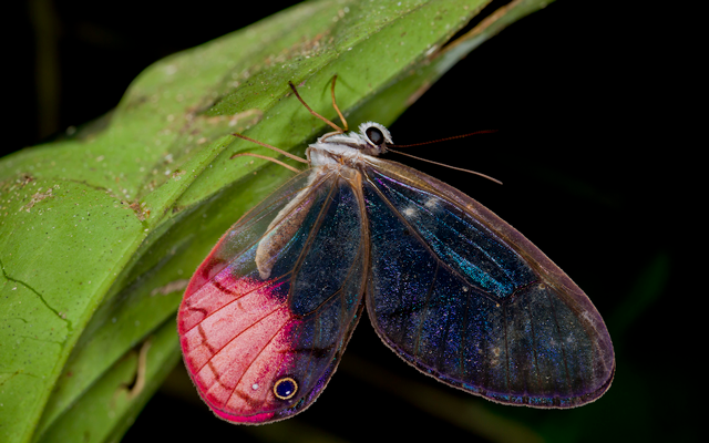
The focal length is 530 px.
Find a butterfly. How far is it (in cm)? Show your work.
Pixel: (400, 285)
Edge pixels: (194, 275), (599, 315)
Span in the image = √((599 − 194)² + (315 − 275)²) = 407 px
True span ≈ 3.7 cm
Depth = focal length × true span / span in the image = 530 × 3.7 / 407 = 4.8 cm
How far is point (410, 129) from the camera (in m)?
0.069
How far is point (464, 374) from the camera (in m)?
0.047
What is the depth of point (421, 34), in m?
0.048
